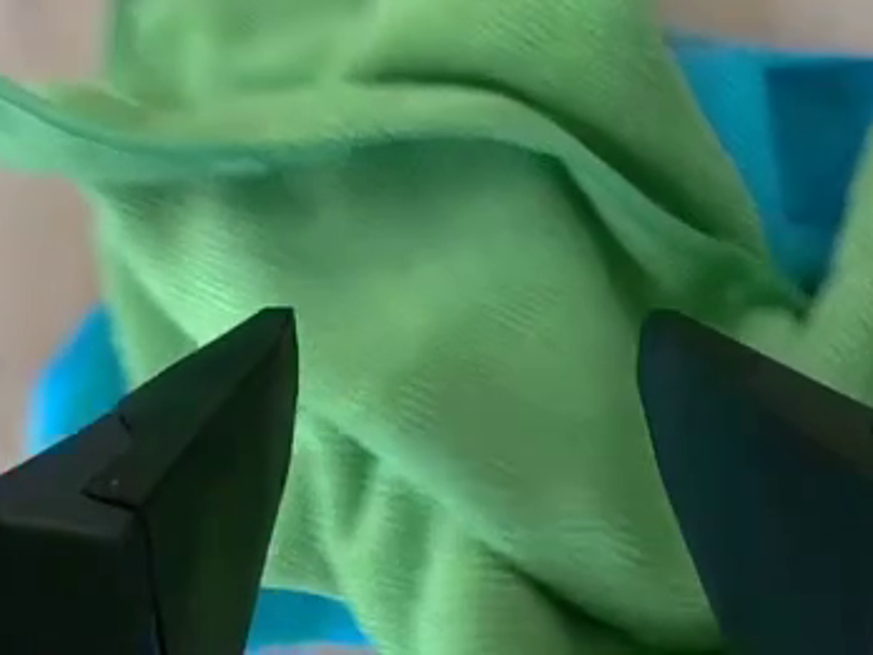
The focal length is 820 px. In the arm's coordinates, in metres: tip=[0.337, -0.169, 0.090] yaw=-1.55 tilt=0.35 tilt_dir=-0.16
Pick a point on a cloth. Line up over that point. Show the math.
Cloth: pixel (452, 176)
Where the gripper would land: (447, 315)
Gap right in the image: about 0.003 m
Gap up in the image: about 0.025 m
Image right, in the arm's axes = (cos(yaw), sin(yaw)) = (cos(-1.55), sin(-1.55)) = (0.021, -1.000)
Image up, in the arm's axes = (-sin(yaw), cos(yaw)) = (1.000, 0.021)
Move = gap right * image right + gap up * image up = 0.003 * (0.021, -1.000) + 0.025 * (1.000, 0.021) = (0.025, -0.002) m
Goal = tip + move = (0.337, -0.169) + (0.025, -0.002) = (0.362, -0.171) m
Length of the move = sqrt(0.025^2 + (-0.002)^2) = 0.025 m
Lined up before the move (within 0.02 m)? 0.025 >= 0.02, so no
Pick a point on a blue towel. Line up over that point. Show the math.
Blue towel: pixel (791, 104)
Where the gripper would land: (447, 315)
Gap right in the image: about 0.085 m
Gap up in the image: about 0.043 m
Image right, in the arm's axes = (cos(yaw), sin(yaw)) = (cos(-1.55), sin(-1.55)) = (0.021, -1.000)
Image up, in the arm's axes = (-sin(yaw), cos(yaw)) = (1.000, 0.021)
Move = gap right * image right + gap up * image up = 0.085 * (0.021, -1.000) + 0.043 * (1.000, 0.021) = (0.045, -0.084) m
Goal = tip + move = (0.337, -0.169) + (0.045, -0.084) = (0.382, -0.253) m
Length of the move = sqrt(0.045^2 + (-0.084)^2) = 0.095 m
Lined up before the move (within 0.02 m)? 0.095 >= 0.02, so no
